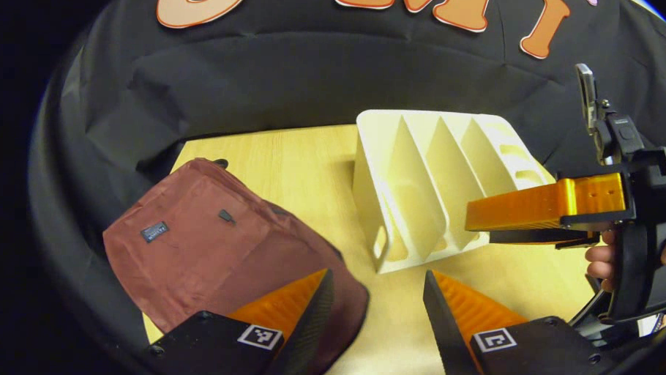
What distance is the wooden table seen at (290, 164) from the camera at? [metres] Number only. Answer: 0.570
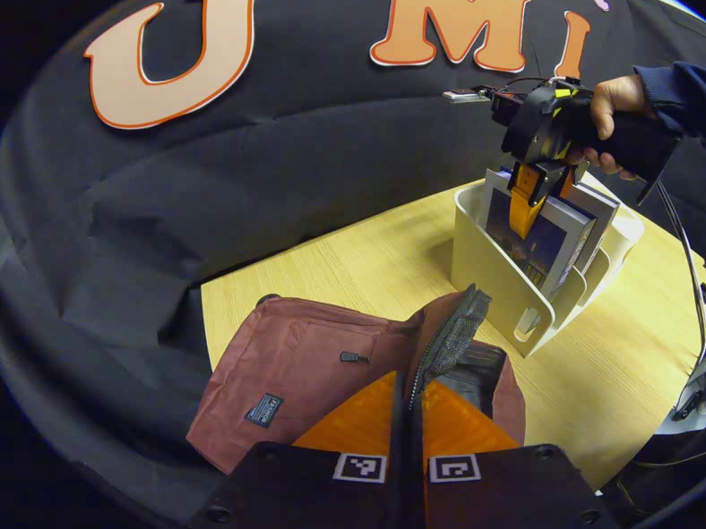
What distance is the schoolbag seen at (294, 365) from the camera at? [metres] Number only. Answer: 0.340
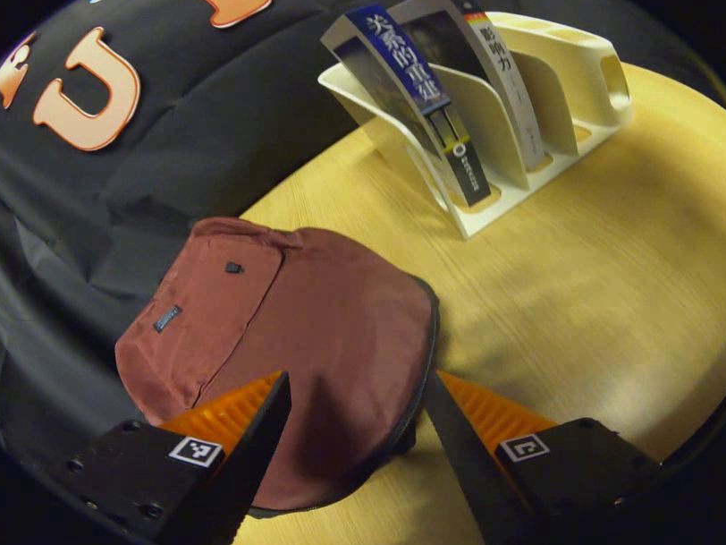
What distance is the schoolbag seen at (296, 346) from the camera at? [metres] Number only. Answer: 0.214
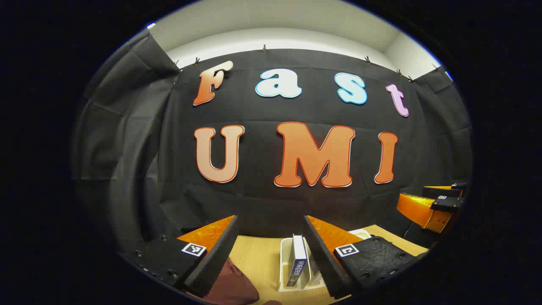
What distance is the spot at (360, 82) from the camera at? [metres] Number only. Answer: 0.493
